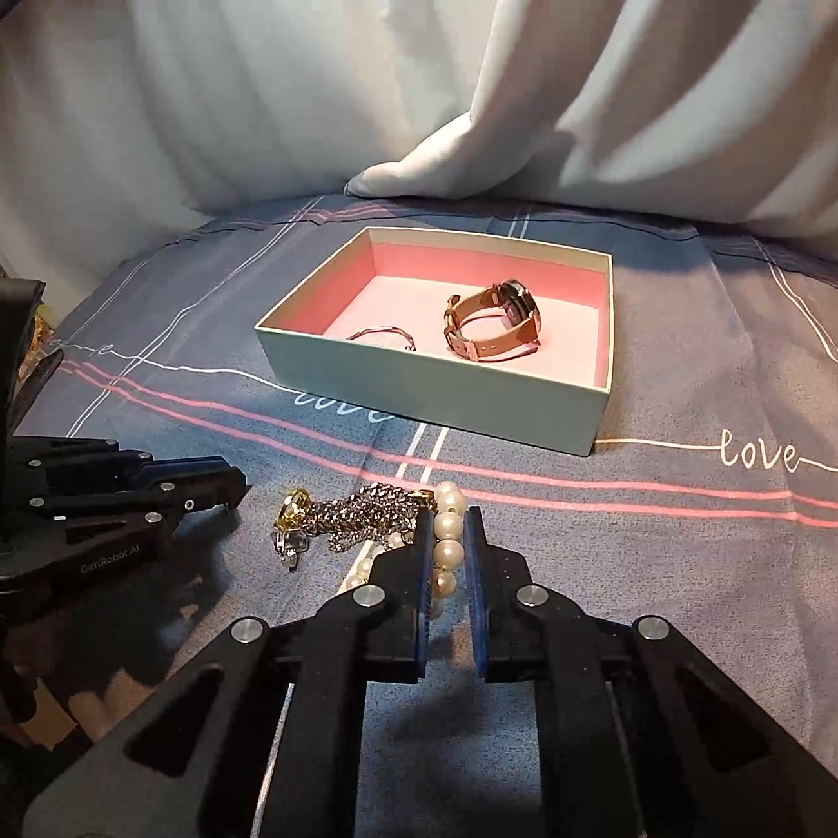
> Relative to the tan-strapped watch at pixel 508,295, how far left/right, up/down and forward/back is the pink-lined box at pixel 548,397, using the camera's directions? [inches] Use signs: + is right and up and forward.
(0.2, -2.9, -3.0)
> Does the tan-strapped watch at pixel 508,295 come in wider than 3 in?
No.
